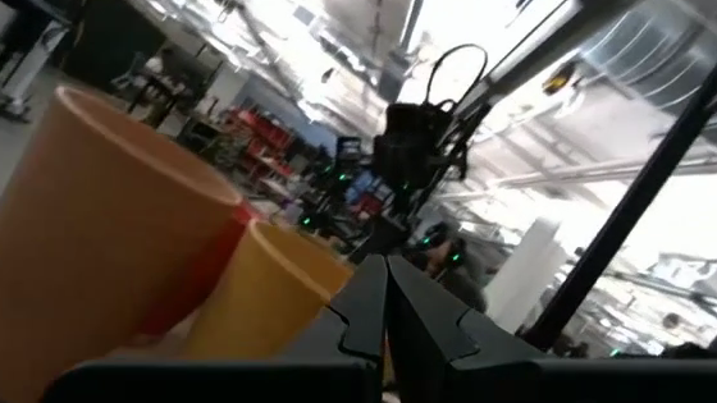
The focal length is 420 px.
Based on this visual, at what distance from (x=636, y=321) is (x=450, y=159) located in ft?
18.021

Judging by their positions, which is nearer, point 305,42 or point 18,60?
point 18,60

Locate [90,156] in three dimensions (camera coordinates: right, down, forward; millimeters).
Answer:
(-96, -16, 147)

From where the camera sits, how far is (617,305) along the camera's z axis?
16.416ft

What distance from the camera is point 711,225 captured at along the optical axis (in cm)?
380.3

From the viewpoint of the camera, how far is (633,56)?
7.862 ft

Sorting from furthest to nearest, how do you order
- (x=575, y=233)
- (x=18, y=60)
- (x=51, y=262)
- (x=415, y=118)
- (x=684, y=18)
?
(x=575, y=233) → (x=18, y=60) → (x=684, y=18) → (x=415, y=118) → (x=51, y=262)

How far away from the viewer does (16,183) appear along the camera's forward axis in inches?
6.15

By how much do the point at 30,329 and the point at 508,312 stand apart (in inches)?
206.73

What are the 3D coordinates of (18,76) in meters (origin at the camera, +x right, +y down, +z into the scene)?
(-3.146, -1.161, 3.769)

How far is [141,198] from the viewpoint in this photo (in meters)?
0.156

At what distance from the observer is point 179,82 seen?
18.456 ft

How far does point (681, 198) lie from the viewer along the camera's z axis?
380.5 centimetres

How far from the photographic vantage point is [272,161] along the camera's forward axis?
5.949m

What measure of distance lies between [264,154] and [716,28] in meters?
4.960

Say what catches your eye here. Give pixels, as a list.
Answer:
- orange-yellow cup [261,289]

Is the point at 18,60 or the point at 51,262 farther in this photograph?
the point at 18,60

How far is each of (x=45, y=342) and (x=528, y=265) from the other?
527.7 centimetres
